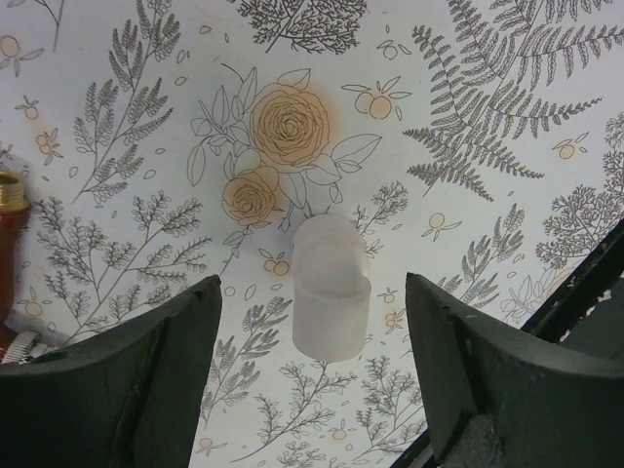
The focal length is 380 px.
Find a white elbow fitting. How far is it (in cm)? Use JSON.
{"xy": [331, 292], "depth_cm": 15.4}
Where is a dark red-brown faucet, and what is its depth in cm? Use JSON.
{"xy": [10, 244], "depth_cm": 18.4}
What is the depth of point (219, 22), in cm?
16.6
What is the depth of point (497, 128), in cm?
18.8
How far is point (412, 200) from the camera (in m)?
0.20
